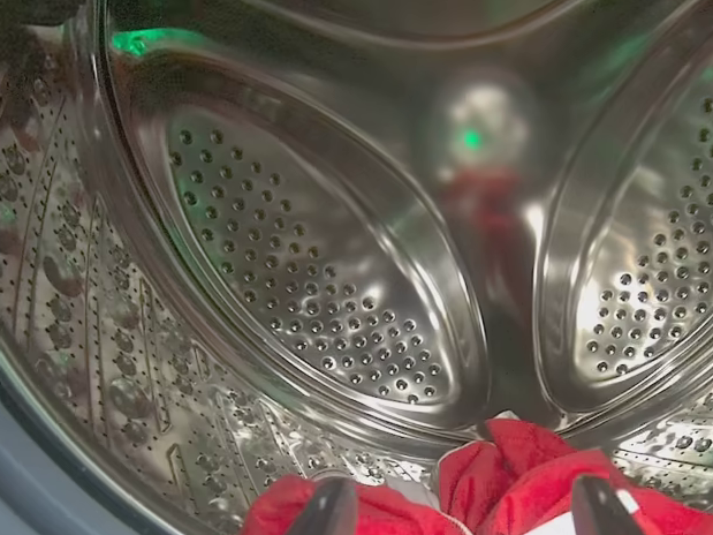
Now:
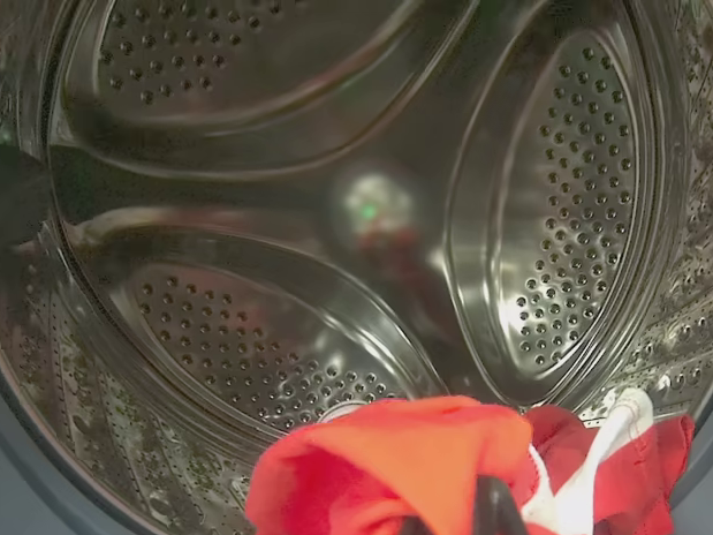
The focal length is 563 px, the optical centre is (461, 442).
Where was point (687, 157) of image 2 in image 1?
out of view
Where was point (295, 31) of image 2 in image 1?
out of view
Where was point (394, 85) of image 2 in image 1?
out of view
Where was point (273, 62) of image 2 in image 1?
out of view
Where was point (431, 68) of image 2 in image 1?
out of view
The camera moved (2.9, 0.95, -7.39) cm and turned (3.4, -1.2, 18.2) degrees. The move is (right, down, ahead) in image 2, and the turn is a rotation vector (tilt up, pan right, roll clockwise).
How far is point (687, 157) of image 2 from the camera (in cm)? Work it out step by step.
In image 1: out of view, so can't triangulate
Depth ≈ 42.3 cm
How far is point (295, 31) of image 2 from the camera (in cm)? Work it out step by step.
In image 1: out of view, so can't triangulate
Depth ≈ 39.5 cm
